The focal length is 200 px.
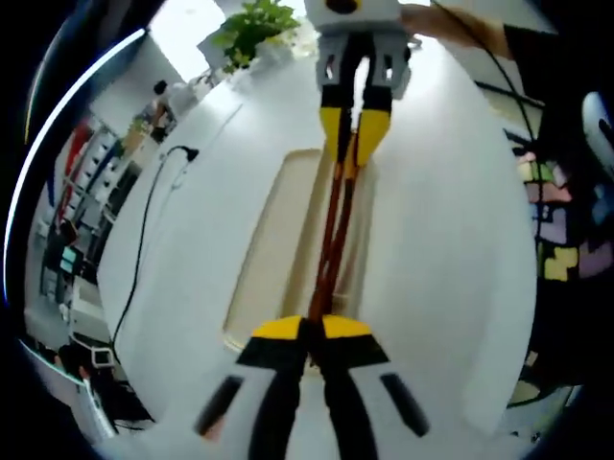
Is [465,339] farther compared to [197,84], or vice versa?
[197,84]

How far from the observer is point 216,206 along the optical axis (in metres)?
0.267

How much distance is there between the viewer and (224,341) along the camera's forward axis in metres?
0.166

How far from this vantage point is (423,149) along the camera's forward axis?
191mm

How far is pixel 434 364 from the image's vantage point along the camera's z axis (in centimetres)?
10.2

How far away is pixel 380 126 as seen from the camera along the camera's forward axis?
0.431 feet

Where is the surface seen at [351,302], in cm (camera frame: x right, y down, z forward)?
(3.0, 5.9, 14.8)

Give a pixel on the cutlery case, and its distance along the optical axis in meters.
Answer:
(273, 230), 0.208 meters

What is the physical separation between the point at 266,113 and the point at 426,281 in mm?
405

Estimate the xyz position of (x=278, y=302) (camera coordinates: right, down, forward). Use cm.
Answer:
(-3.1, 6.7, 16.8)

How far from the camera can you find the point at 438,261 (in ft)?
0.451

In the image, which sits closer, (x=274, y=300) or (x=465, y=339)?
(x=465, y=339)

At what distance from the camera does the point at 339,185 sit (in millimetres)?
169

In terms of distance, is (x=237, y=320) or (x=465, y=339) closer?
(x=465, y=339)

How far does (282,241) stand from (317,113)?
0.224m

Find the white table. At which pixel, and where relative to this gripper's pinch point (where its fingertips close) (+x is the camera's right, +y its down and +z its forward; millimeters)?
(451, 240), offset (119, -40, 16)

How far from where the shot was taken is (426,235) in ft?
0.495

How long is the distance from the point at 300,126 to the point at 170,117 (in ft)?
8.523

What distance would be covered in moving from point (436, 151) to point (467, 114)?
0.388 ft

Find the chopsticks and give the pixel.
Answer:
(332, 240)
